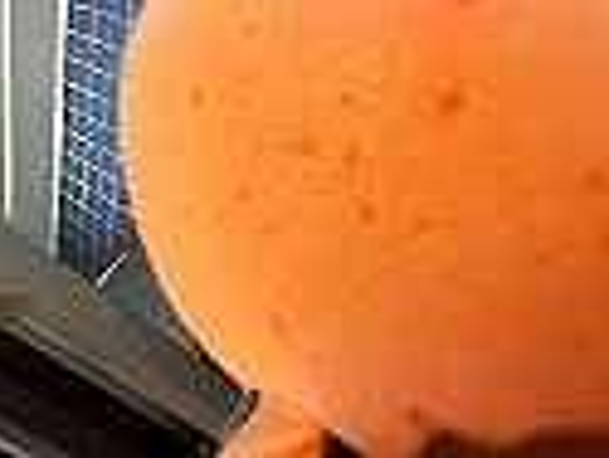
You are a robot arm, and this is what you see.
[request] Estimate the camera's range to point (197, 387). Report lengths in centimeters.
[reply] 25.7 centimeters
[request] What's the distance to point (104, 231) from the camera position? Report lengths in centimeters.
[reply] 94.5 centimeters
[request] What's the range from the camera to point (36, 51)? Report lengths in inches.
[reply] 34.1 inches
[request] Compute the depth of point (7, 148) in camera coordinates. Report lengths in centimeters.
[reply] 90.3 centimeters
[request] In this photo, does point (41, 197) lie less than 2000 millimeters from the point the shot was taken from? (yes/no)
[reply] Yes
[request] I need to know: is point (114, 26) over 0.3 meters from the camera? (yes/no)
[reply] Yes
